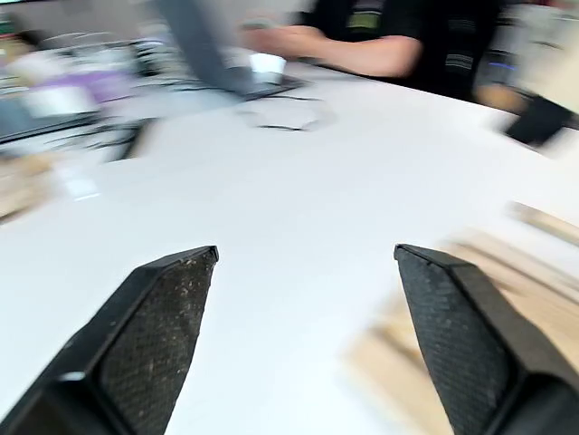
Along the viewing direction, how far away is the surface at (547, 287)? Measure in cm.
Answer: That's 24.9 centimeters.
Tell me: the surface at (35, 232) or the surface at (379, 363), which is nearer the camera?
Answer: The surface at (379, 363) is nearer the lens.
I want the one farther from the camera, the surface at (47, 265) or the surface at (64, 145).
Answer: My answer is the surface at (64, 145).
